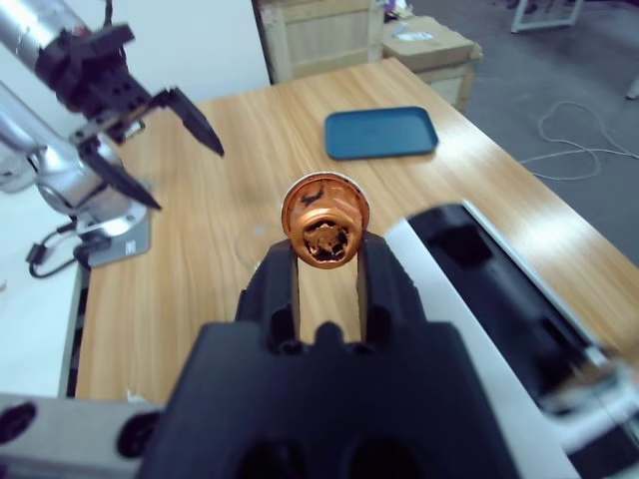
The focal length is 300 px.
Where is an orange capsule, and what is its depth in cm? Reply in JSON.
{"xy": [325, 220], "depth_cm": 10.4}
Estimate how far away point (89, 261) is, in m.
0.502
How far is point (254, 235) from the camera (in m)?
0.525
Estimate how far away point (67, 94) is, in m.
0.256
